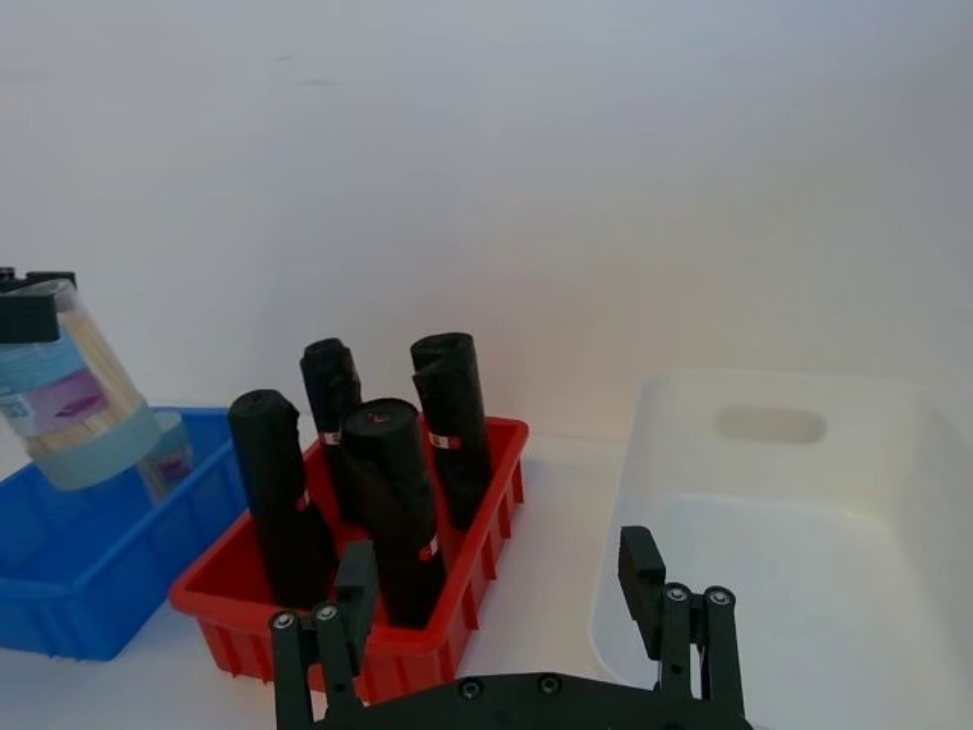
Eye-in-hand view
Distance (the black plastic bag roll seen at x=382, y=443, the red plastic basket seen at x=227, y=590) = 16.9 cm
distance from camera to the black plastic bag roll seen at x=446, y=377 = 42.6 cm
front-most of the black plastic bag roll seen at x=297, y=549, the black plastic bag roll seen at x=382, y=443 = the black plastic bag roll seen at x=382, y=443
